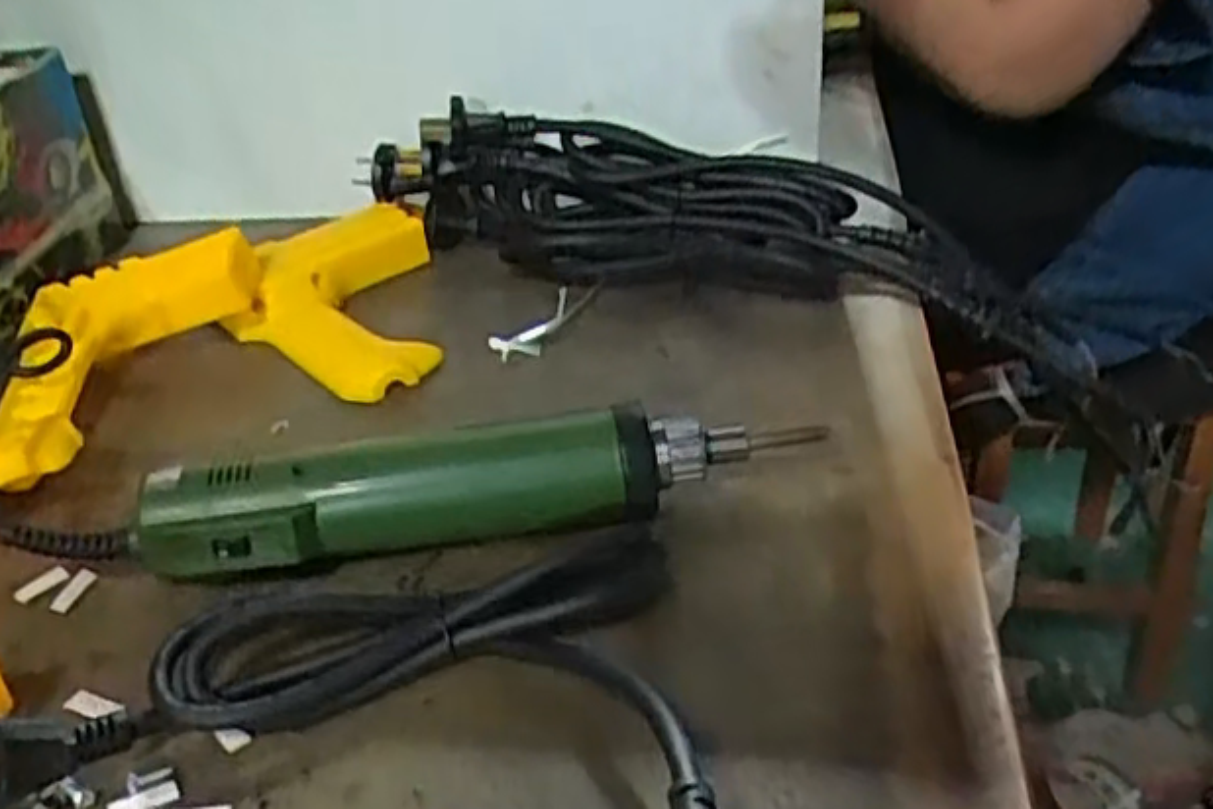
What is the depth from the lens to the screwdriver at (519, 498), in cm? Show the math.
Edge pixels: (129, 534), (826, 436)
Physical size across the view ≈ 26.0 cm
Apparent size = √((826 - 129)² + (534 - 436)²) = 704 px
Focal length ≈ 1120 px
Distance = focal length · physical size / apparent size = 1120 · 26.0 / 704 = 41.4 cm
